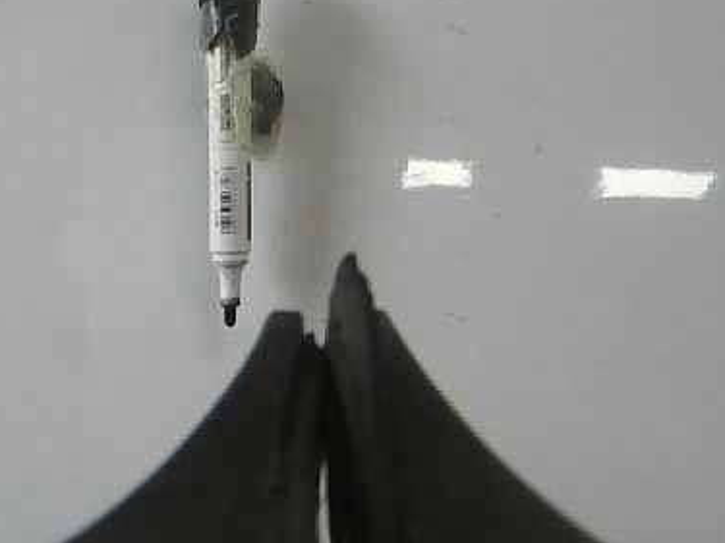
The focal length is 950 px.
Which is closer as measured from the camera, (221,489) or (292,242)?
(221,489)

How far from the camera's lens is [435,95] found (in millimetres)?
352

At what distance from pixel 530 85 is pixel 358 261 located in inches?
3.64

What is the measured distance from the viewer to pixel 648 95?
353mm

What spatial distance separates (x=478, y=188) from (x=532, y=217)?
0.023m

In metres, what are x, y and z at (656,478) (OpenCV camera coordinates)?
(0.105, 0.073, 0.355)

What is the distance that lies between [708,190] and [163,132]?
0.203 m

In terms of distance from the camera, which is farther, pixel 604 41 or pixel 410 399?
pixel 604 41

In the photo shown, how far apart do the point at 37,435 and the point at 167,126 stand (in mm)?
122

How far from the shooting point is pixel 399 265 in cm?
35.3

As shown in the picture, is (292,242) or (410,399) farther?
(292,242)

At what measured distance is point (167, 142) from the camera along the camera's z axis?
0.350 metres

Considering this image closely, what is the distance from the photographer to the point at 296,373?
0.335 feet

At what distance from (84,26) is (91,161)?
0.052m

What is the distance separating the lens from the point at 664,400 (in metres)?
0.355

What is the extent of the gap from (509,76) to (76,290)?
180mm

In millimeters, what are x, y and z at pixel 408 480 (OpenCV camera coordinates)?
(4, 16, 79)

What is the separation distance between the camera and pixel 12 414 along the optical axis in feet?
1.156

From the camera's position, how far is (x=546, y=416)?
35.4cm

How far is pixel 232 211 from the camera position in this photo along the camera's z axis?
1.072ft

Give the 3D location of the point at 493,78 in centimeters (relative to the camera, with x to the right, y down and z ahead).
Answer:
(5.0, -7.3, 35.2)
